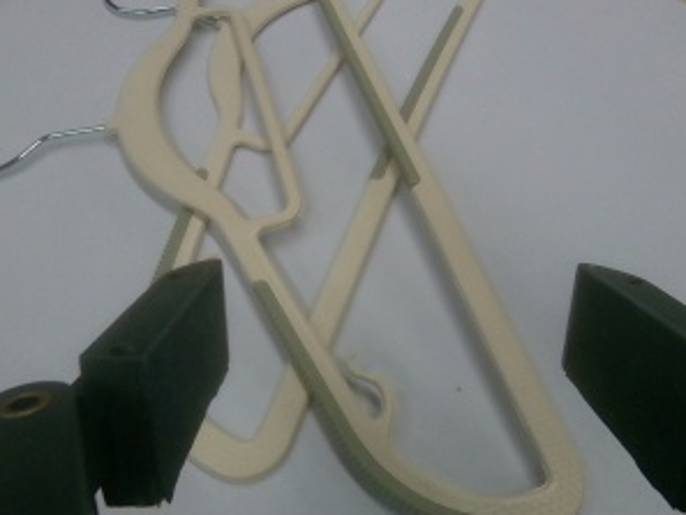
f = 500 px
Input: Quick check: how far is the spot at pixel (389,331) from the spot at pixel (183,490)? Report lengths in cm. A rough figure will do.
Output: 9cm
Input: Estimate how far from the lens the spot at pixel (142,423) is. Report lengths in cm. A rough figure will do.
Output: 7cm
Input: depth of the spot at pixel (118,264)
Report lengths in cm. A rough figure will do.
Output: 20cm
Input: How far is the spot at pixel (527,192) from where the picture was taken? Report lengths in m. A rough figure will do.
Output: 0.24m
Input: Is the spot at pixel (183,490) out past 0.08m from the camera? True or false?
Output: true
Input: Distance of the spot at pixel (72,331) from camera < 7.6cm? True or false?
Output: false
